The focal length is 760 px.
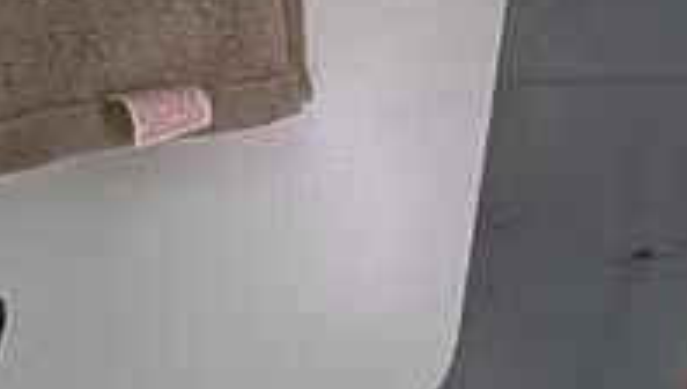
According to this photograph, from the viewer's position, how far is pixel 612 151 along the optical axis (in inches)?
64.60

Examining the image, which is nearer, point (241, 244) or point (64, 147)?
point (64, 147)

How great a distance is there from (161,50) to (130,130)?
0.04 metres

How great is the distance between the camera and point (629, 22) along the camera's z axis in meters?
1.55

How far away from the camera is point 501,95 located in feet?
4.68

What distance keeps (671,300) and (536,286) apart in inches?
19.25

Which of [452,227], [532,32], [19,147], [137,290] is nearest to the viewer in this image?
[19,147]

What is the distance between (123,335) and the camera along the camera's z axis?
0.29 meters

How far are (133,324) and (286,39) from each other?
12.3 cm

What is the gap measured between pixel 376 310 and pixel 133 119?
16.8 centimetres

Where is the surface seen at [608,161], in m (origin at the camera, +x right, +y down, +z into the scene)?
(0.565, -0.074, 1.647)

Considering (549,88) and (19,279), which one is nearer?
(19,279)

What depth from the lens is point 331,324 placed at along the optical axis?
337 mm

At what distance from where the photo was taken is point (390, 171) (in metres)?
0.33

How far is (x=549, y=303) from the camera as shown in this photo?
5.571 ft

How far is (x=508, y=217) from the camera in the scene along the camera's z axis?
5.066ft

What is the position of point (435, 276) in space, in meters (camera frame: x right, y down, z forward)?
(0.042, 0.037, 0.357)

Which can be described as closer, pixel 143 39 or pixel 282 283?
pixel 143 39

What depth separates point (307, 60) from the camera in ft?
0.94

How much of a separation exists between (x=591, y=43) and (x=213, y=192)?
1.37m

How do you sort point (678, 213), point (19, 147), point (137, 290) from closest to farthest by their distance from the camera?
point (19, 147) < point (137, 290) < point (678, 213)

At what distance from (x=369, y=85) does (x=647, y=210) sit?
5.288ft

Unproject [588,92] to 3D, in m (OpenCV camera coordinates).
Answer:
(0.494, -0.210, 1.546)
